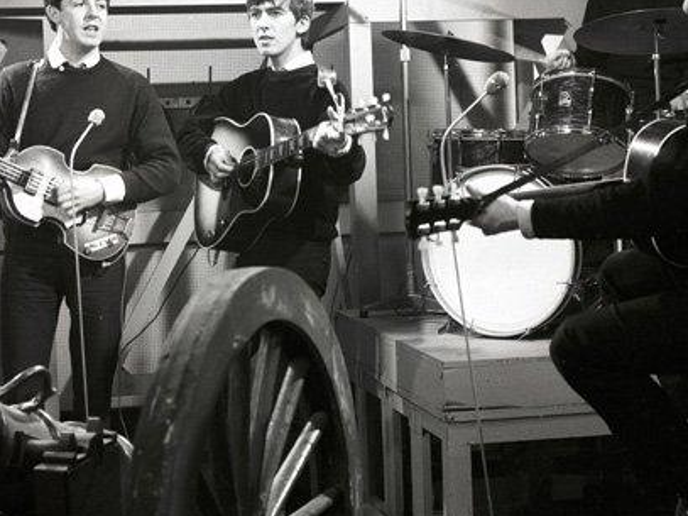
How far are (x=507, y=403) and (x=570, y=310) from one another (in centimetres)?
90

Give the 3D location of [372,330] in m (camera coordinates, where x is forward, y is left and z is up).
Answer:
(5.06, -0.13, -0.32)

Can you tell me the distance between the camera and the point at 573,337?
3027 mm

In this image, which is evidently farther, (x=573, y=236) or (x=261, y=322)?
(x=573, y=236)

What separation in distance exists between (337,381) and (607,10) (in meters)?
3.85

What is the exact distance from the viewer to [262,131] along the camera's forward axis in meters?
4.69

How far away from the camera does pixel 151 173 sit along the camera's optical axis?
15.6 feet

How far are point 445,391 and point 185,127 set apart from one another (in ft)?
5.83

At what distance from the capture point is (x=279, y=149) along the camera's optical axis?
456 centimetres

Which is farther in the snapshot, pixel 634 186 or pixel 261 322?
pixel 634 186

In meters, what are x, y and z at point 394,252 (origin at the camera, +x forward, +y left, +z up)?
(7.10, -0.31, 0.03)

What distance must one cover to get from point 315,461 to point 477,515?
133 inches

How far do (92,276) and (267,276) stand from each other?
2.91 meters

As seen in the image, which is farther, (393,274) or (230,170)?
(393,274)

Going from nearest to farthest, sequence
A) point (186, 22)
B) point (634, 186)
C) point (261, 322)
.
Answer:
1. point (261, 322)
2. point (634, 186)
3. point (186, 22)

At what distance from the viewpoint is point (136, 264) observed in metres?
6.69

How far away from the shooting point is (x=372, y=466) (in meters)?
5.58

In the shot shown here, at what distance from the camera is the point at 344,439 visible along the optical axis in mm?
2227

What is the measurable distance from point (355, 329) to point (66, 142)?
1.64 metres

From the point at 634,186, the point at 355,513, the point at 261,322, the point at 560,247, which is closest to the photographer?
the point at 261,322

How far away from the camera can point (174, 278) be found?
6775 millimetres

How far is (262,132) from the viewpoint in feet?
15.4

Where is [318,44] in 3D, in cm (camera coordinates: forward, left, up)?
(689, 15, 129)
